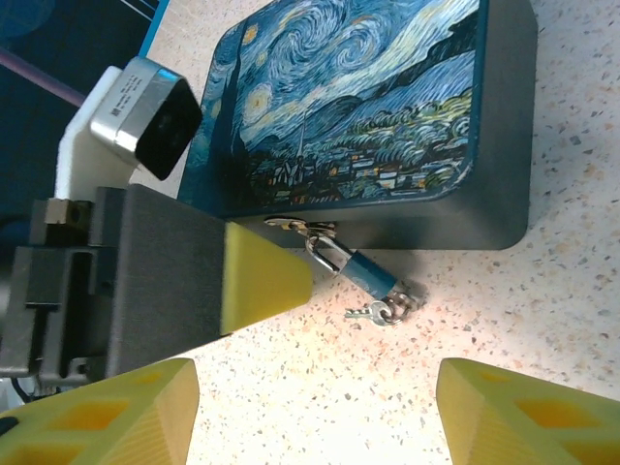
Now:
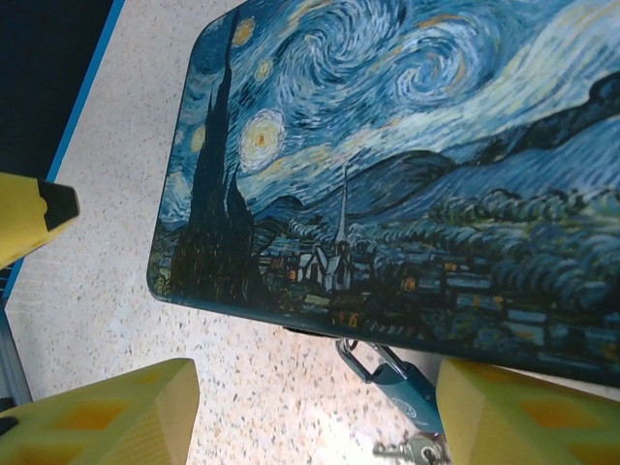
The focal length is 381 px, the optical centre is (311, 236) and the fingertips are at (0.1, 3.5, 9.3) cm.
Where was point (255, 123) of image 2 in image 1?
[254, 93]
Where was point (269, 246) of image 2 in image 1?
[257, 168]
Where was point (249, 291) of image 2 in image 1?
[243, 198]
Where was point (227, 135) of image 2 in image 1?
[235, 103]
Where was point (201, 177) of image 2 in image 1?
[216, 134]
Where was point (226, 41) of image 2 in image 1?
[238, 41]
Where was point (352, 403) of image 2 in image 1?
[327, 295]
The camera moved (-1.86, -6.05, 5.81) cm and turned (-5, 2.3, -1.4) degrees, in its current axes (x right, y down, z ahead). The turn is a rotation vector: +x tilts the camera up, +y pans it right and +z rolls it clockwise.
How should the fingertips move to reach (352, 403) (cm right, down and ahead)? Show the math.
Same point in image 1: (327, 295)
Lens distortion: small
With the camera's turn undone = (327, 295) rotated by (5, -2.3, 1.4) degrees = (311, 261)
Parallax in y = 261 - 403 = -142 px
Pixels from centre = 261 - 236 = 25 px
Depth = (focal length × move down - pixels from centre × move ahead) / parallax = (381 × (-6.05) - 25 × 5.81) / (-142) = (-2305.05 - 145.25) / (-142) = -2450.3 / (-142) = 17.3 cm
Right of the camera = (x - centre x) × depth / focal length = (352 - 311) × 17.3 / 381 = 1.9 cm
Down from the camera = (y - centre y) × depth / focal length = (403 - 236) × 17.3 / 381 = 7.6 cm
From the fingertips = (right, down, depth) - fingertips = (1.9, 7.6, 17.3) - (0.1, 3.5, 9.3) = (1.8, 4.1, 8.0) cm
Would the fingertips close on that exact spot? no
